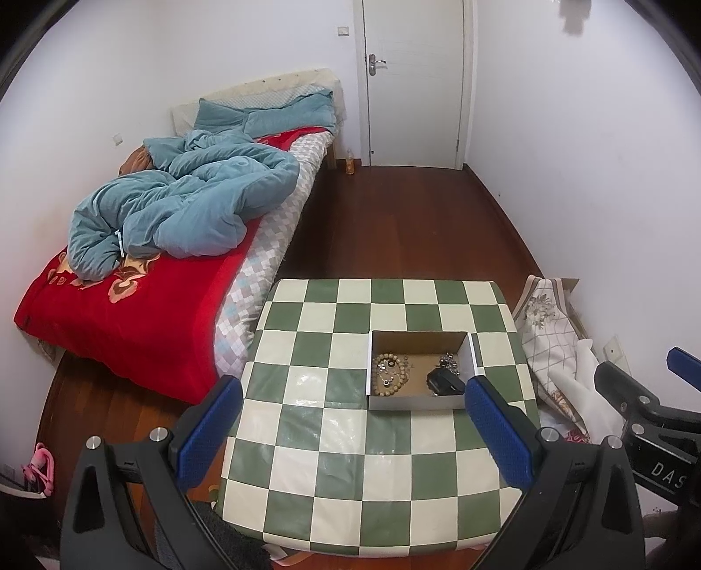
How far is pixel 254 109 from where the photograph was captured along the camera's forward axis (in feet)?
6.102

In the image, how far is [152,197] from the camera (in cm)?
75.7

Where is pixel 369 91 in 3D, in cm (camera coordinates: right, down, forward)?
(14.9, -161.6, 182.5)

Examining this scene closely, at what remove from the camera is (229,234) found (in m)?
0.657

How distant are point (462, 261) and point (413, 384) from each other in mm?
1089

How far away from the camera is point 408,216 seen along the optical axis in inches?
67.46

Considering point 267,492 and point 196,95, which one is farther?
point 196,95

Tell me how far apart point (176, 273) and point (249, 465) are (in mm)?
538

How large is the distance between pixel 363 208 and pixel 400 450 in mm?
1623

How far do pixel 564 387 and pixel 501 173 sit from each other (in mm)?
1516

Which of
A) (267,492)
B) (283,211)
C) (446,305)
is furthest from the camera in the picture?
(283,211)

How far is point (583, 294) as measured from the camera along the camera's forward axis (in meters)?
0.819

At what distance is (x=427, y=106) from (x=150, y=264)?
7.461ft

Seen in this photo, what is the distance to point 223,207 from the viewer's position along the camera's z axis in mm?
607

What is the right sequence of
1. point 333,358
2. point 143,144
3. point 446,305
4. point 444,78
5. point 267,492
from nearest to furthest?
point 267,492
point 333,358
point 446,305
point 143,144
point 444,78

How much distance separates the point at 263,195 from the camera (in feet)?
2.267

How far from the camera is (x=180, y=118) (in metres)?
1.858

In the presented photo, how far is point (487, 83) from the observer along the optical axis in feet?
4.685

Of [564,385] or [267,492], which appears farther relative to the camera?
[564,385]

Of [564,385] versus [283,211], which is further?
[283,211]

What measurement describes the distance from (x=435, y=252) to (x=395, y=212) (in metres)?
0.458

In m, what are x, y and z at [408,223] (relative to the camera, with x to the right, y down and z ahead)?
(0.365, -0.388, 1.652)

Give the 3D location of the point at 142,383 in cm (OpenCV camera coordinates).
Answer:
(-69.9, 32.0, 66.4)
